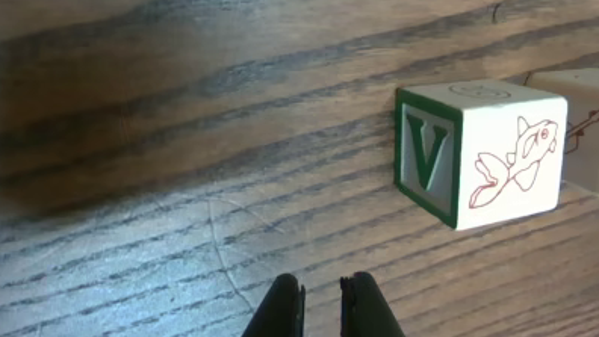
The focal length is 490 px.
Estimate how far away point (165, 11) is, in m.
0.11
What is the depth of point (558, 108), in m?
0.11
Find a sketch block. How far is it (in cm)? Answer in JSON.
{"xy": [483, 126], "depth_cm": 11.0}
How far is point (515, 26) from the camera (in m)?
0.14
